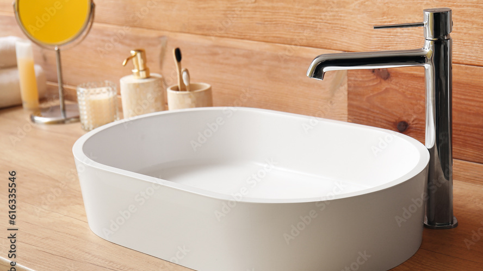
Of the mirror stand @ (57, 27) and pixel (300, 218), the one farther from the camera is the mirror stand @ (57, 27).
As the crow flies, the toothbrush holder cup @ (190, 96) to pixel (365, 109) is 0.32 metres.
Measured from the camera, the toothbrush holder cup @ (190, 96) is 1.58 metres away.
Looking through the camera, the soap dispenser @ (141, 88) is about 1.65 metres away.
